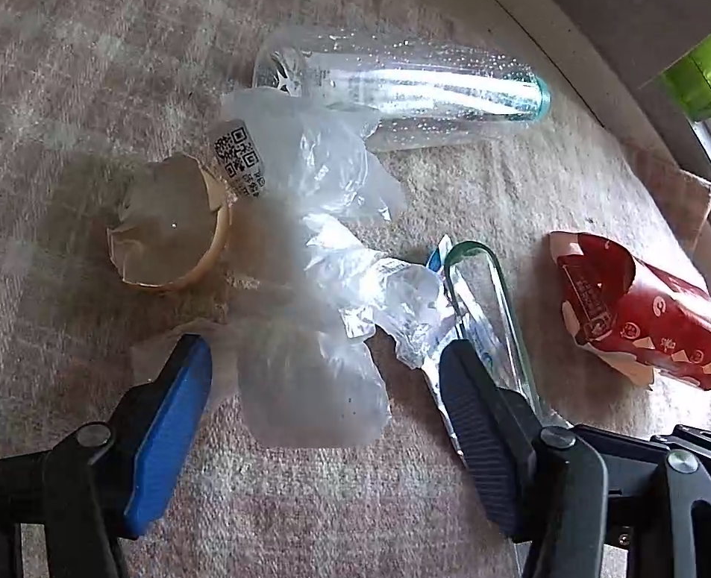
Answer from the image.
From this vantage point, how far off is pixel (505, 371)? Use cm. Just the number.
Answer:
20.9
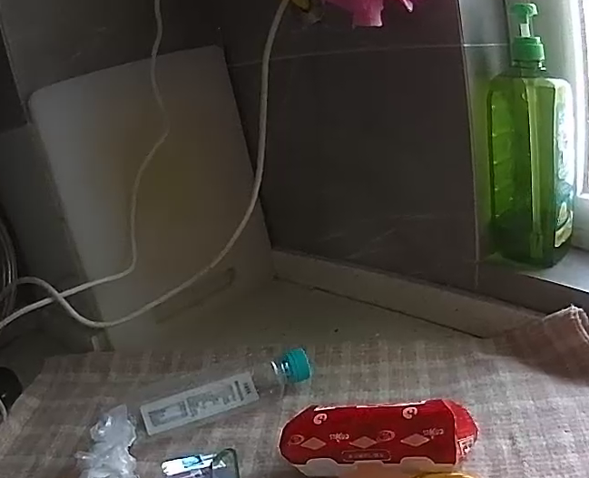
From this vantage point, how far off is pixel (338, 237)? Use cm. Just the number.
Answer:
74.6
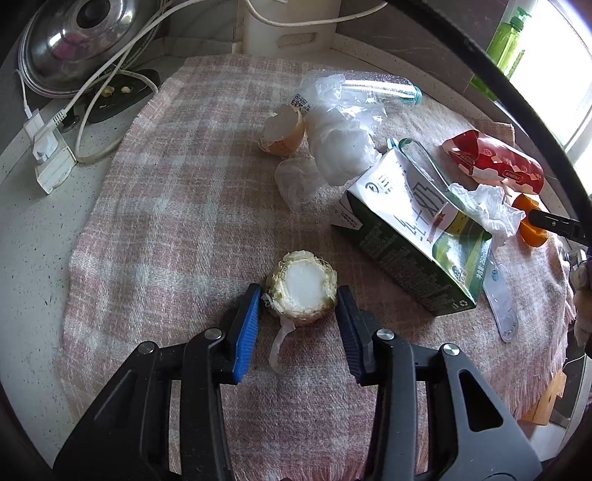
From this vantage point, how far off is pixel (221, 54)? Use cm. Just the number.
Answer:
26.1
